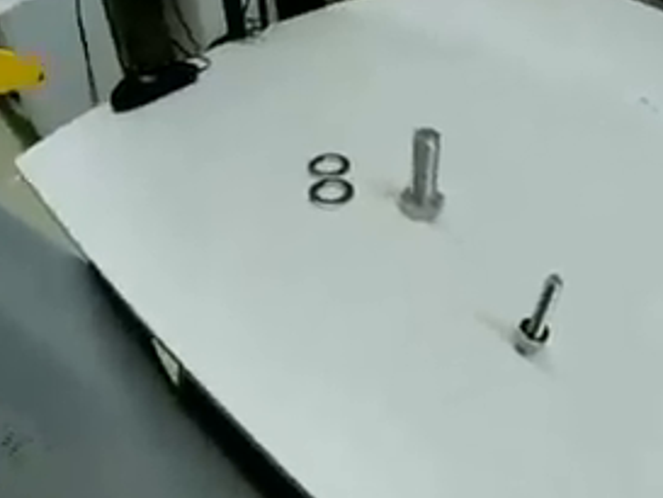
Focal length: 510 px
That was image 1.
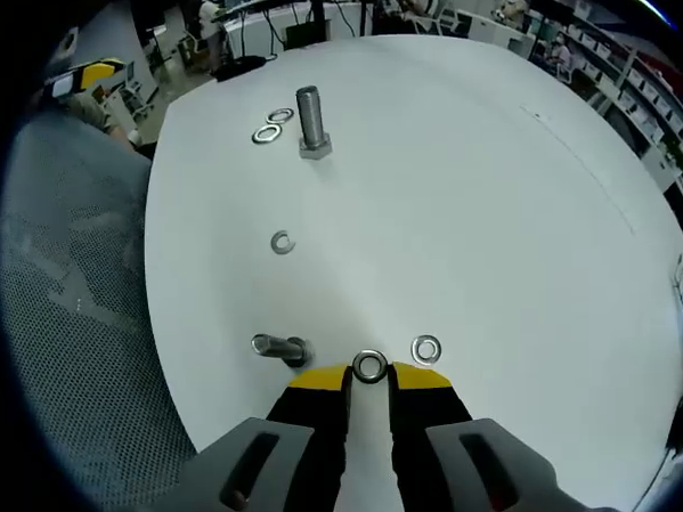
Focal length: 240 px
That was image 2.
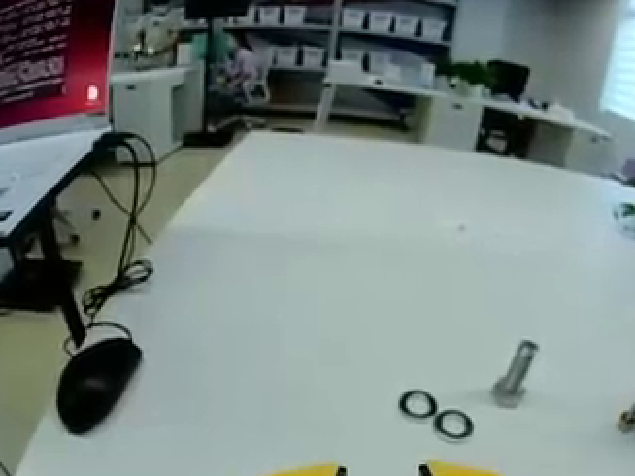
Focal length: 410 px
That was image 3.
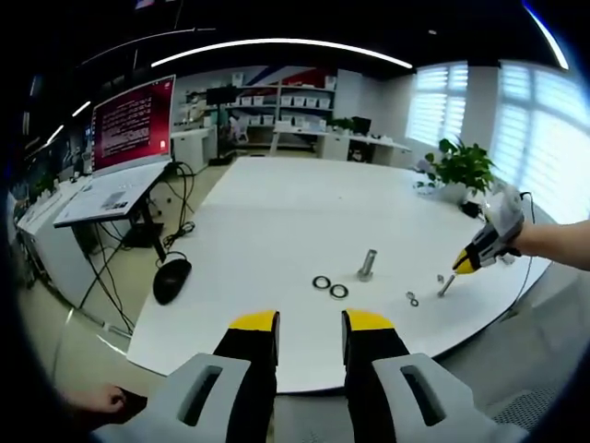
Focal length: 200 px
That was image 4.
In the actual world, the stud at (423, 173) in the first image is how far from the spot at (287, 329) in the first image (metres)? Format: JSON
{"estimate_m": 0.148}
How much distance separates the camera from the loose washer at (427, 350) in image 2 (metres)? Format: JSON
{"estimate_m": 0.141}
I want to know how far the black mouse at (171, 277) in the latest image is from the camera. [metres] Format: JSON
{"estimate_m": 0.294}
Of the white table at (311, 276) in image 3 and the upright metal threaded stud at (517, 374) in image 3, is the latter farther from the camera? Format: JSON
{"estimate": false}
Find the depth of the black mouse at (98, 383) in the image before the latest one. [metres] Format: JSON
{"estimate_m": 0.314}
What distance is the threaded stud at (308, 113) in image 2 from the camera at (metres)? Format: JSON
{"estimate_m": 0.176}
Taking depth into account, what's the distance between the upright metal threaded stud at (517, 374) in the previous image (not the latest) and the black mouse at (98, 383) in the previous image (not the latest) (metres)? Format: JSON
{"estimate_m": 0.384}
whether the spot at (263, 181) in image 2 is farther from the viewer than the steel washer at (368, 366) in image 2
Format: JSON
{"estimate": true}
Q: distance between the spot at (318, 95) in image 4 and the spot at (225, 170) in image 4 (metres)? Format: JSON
{"estimate_m": 3.140}
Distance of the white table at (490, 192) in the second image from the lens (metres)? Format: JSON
{"estimate_m": 0.193}
